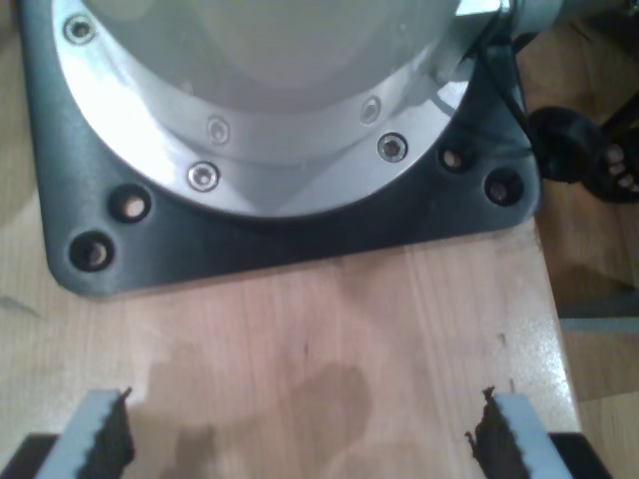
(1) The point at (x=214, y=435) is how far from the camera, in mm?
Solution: 177 mm
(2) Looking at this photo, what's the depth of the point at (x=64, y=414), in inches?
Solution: 6.8 in
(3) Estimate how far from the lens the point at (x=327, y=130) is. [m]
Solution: 0.115 m
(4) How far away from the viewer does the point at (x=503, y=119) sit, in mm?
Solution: 190 mm
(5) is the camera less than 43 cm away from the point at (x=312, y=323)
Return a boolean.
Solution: true
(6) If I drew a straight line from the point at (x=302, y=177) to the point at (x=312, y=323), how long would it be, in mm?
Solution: 50 mm
